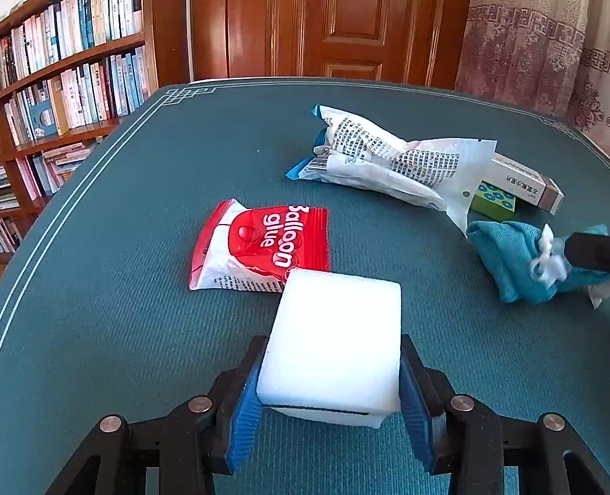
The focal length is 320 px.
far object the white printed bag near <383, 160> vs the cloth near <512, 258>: The white printed bag.
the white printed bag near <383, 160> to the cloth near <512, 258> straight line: 10.3cm.
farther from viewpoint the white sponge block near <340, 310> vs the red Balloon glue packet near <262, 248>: The red Balloon glue packet.
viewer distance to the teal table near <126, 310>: 15.8cm.
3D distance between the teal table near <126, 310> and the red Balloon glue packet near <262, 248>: 8.8cm.
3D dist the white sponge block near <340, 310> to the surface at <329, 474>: 6.9cm.
